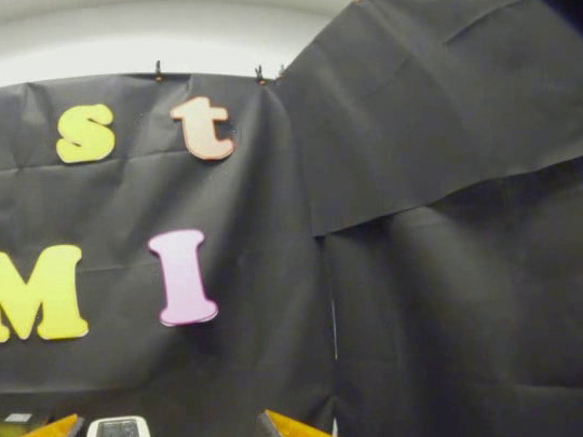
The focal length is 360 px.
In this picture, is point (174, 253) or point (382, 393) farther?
point (174, 253)

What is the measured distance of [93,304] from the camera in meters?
0.829

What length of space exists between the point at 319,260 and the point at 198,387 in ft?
1.894

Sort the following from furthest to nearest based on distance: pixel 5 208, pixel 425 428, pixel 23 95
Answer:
1. pixel 23 95
2. pixel 5 208
3. pixel 425 428

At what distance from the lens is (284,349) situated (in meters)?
0.964

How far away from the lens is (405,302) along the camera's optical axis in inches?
31.95

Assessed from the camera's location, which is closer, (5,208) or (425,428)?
(425,428)

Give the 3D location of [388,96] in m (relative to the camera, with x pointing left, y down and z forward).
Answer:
(-0.292, -0.374, 0.863)

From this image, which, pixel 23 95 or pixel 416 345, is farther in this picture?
pixel 23 95

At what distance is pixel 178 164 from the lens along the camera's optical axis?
107.8cm

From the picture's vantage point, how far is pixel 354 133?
98.5 centimetres

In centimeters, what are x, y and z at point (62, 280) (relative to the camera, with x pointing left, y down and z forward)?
(65.5, 18.9, 81.6)

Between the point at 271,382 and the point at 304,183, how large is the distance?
73.4 centimetres

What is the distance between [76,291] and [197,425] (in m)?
0.585

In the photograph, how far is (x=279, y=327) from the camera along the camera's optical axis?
0.988 meters

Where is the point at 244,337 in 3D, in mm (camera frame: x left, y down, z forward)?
(126, 394, 958)

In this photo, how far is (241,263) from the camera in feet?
3.427

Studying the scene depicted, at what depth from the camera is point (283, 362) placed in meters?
0.948

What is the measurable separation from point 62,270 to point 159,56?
1.136 meters

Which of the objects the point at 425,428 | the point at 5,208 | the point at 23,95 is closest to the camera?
the point at 425,428

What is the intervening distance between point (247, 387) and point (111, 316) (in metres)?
0.474

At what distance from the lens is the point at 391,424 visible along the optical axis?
740mm

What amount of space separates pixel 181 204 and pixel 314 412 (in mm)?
854
